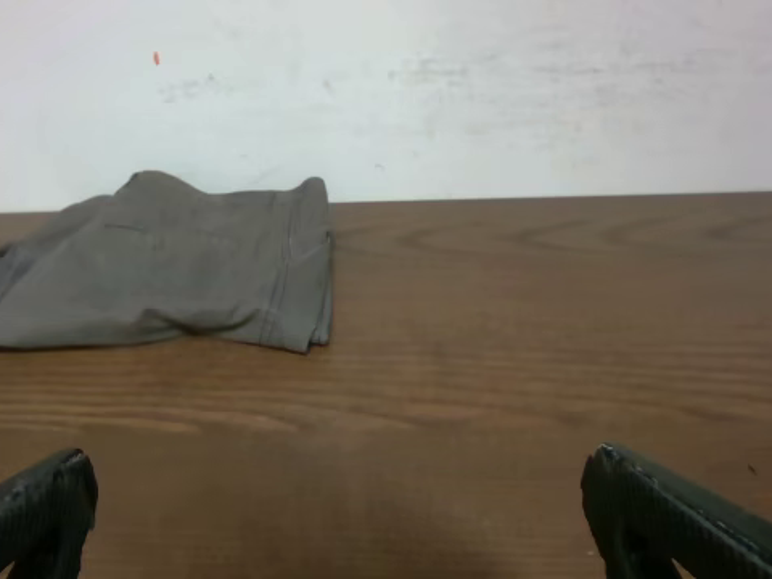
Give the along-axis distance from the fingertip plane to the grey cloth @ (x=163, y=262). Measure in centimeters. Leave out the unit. 33.4
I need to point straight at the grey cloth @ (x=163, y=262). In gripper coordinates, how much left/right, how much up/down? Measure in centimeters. left 14.9, down 10.0
